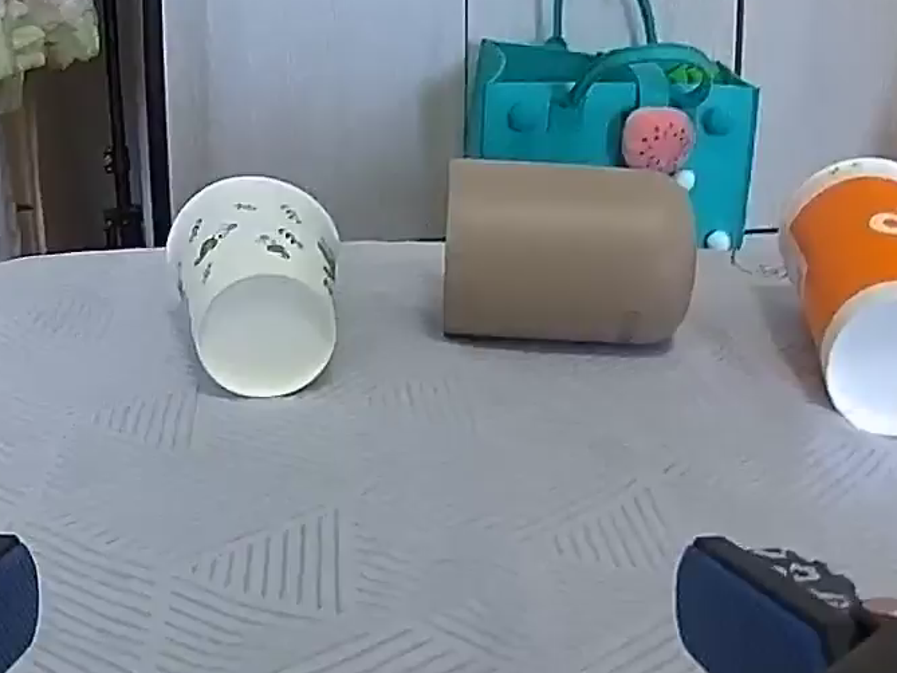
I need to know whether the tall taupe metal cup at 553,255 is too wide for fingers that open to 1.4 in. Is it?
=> Yep
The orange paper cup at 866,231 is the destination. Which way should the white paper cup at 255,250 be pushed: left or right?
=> Right
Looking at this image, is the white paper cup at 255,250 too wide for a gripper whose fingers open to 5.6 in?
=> Nope
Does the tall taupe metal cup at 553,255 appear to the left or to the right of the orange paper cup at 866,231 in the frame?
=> Left
